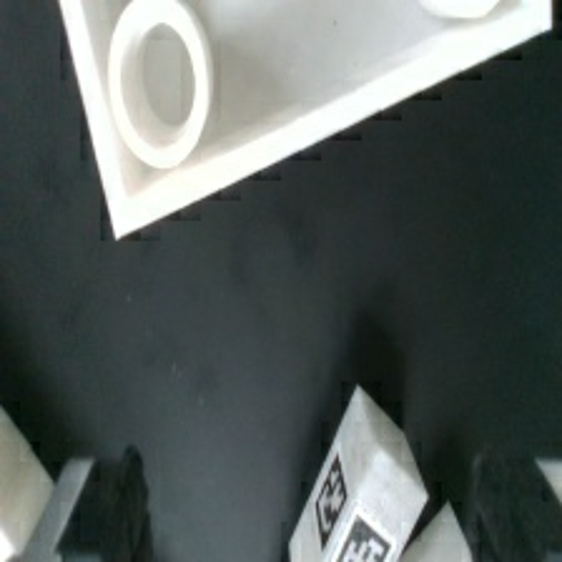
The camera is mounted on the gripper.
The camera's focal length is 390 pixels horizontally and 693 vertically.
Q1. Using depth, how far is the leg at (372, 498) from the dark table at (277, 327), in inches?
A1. 2.4 inches.

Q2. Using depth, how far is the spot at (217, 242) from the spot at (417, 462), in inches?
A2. 4.9 inches.

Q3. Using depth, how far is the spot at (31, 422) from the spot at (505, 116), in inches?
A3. 9.1 inches.

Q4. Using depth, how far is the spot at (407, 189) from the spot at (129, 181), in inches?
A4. 4.7 inches.

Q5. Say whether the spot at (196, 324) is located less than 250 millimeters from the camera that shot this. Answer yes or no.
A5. Yes.

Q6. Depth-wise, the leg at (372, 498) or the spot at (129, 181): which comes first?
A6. The spot at (129, 181).

